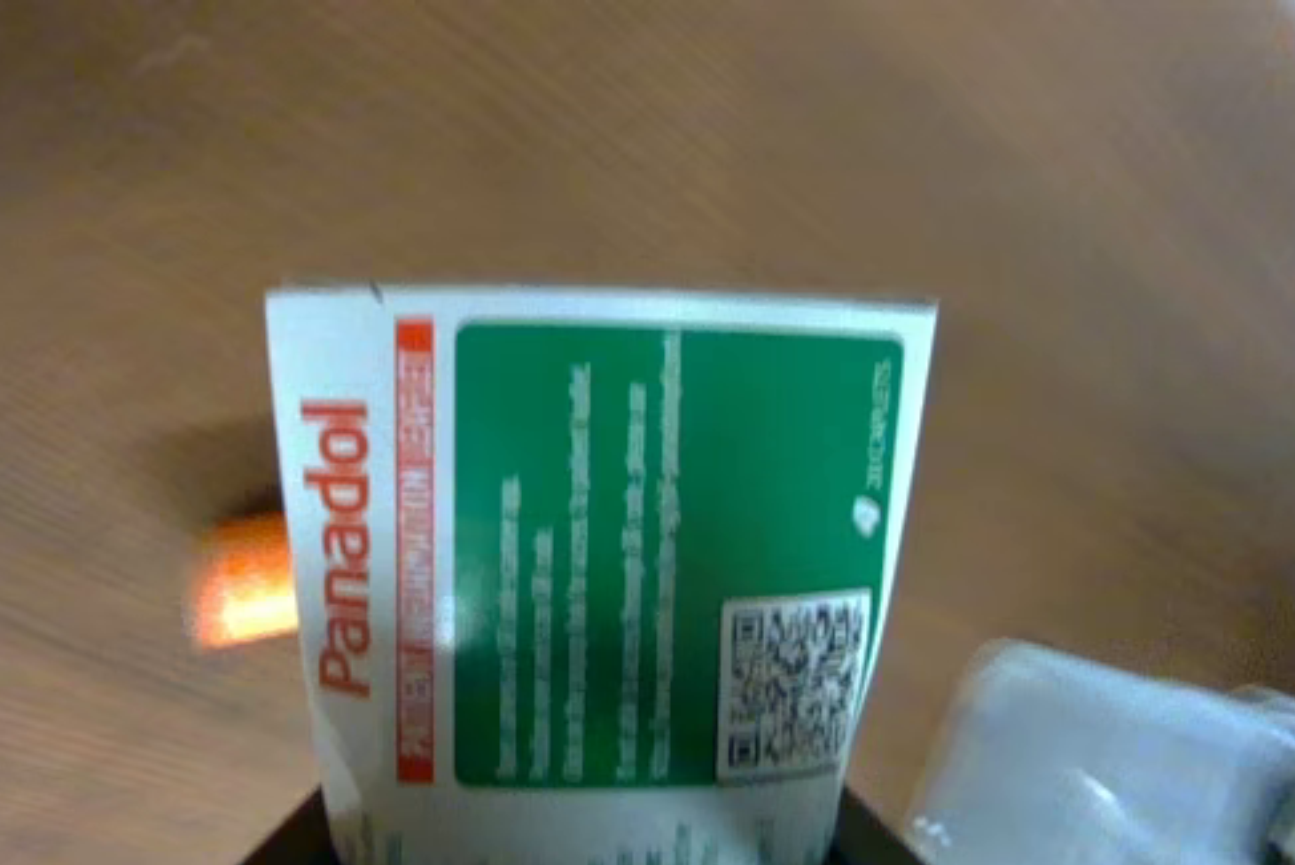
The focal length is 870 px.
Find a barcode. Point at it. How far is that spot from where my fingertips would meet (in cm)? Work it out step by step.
Where the fingertips would meet: pixel (579, 787), depth ≈ 9.5 cm
Barcode: pixel (793, 637), depth ≈ 6.5 cm
Ahead = object depth - fingertip depth = 6.5 - 9.5 = -3.0 cm
Right of the fingertips ≈ 1.6 cm
Down from the fingertips ≈ -2.2 cm
Distance = √(ahead² + right² + down²) = √((-3.0)² + 1.6² + (-2.2)²) = 4.0 cm
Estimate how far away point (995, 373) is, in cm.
30.8
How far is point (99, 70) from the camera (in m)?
0.19
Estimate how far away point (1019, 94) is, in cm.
29.7
